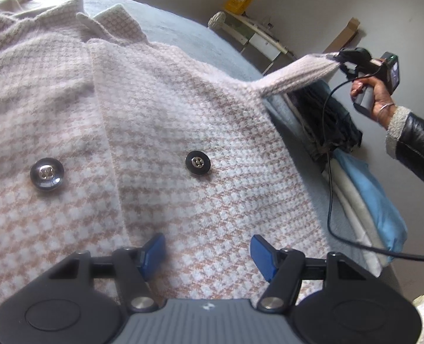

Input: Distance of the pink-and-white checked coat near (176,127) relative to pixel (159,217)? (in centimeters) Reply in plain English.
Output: Measured point to point, pixel (159,217) and the pink-and-white checked coat near (176,127) are 12.2cm apart.
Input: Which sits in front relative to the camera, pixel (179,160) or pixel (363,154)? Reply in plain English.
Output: Looking at pixel (179,160) and pixel (363,154), what sits nearer the lens is pixel (179,160).
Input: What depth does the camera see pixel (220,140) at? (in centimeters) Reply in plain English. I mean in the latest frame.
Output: Seen from the camera, pixel (220,140) lies at a depth of 28.5cm.
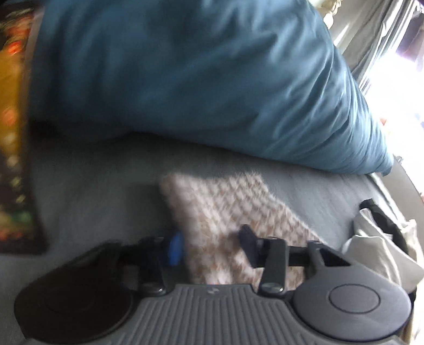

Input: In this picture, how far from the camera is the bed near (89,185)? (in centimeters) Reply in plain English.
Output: The distance between the lens and the bed near (89,185) is 15.8cm.
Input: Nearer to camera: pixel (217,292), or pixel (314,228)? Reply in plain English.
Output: Comparing pixel (217,292) with pixel (314,228), the nearer to the camera is pixel (217,292).
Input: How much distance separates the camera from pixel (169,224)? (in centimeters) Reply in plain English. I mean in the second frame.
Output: The scene depth at pixel (169,224) is 16.9cm.
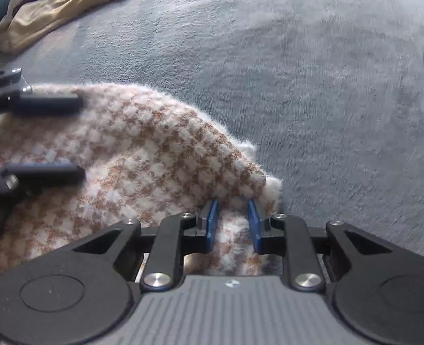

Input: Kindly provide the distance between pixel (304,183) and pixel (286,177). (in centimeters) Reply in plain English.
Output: The distance from pixel (304,183) to pixel (286,177) is 1.7cm.
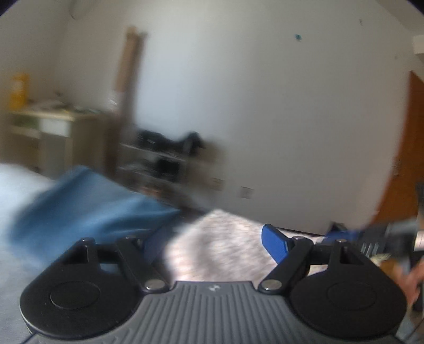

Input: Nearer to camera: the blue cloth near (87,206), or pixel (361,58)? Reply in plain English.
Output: In this photo, of the blue cloth near (87,206) and pixel (361,58), the one closer to the camera is the blue cloth near (87,206).
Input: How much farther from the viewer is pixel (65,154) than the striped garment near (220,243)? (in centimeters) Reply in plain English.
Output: The distance from the camera to pixel (65,154) minus the distance to the striped garment near (220,243) comes out to 83.4cm.
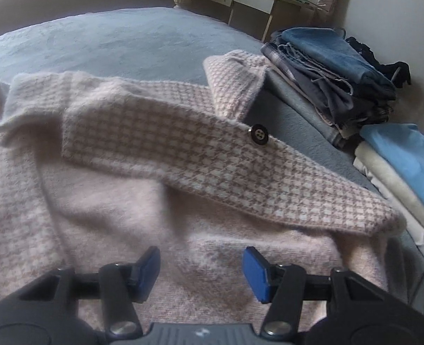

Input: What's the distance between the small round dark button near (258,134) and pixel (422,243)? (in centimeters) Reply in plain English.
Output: The Euclidean distance from the small round dark button near (258,134) to pixel (422,243) measures 36.8cm.
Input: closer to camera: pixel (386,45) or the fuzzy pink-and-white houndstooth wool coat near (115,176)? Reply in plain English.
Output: Pixel (386,45) and the fuzzy pink-and-white houndstooth wool coat near (115,176) differ in depth, and the closer of them is the fuzzy pink-and-white houndstooth wool coat near (115,176).
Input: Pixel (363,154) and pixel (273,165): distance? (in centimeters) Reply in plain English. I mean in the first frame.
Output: A string stretched from pixel (363,154) to pixel (273,165) would measure 171.2cm.
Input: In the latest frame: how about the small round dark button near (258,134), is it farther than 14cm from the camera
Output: yes
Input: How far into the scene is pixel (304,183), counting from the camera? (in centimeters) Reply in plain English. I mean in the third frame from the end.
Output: The distance from the camera to pixel (304,183) is 20.7cm.
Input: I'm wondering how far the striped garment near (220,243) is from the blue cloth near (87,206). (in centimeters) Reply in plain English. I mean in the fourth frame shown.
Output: The real-world distance between the blue cloth near (87,206) and the striped garment near (220,243) is approximately 20.3cm.
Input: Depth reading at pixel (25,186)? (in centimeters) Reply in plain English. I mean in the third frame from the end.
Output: Along the camera's viewing axis, pixel (25,186) is 15.0cm out.
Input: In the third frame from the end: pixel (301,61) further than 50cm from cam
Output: no
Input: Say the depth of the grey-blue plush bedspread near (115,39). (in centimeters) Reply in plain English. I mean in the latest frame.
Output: The z-distance from the camera to the grey-blue plush bedspread near (115,39) is 64.2cm.
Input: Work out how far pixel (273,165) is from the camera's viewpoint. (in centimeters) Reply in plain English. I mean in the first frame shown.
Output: From where the picture was taken, pixel (273,165) is about 31.3cm away.
